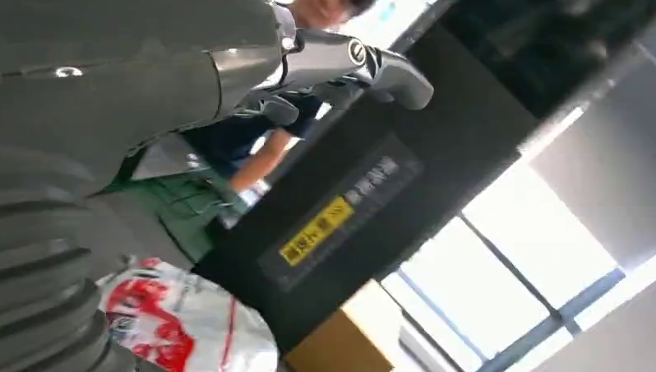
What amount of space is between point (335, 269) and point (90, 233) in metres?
0.28

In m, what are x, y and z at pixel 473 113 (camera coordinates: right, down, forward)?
(0.140, -0.070, 0.332)

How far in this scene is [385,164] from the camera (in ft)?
1.18

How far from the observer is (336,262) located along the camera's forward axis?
1.274 feet

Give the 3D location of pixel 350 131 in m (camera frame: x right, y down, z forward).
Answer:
(0.023, -0.056, 0.363)

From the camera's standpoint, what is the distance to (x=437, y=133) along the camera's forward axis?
1.124ft

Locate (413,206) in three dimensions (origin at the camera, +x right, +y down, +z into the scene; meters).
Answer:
(0.087, 0.021, 0.358)

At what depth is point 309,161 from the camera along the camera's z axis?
1.242 feet

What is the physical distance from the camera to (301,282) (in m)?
0.40

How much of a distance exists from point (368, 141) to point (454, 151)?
85mm

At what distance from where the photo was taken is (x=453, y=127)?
1.109 feet

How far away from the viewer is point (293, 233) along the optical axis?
395 mm

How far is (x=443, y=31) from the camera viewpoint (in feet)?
1.08

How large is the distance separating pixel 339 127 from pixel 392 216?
108 millimetres

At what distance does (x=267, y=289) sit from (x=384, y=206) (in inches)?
6.69

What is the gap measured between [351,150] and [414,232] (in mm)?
108

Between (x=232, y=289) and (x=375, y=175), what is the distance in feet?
0.72

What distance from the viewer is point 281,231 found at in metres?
0.40
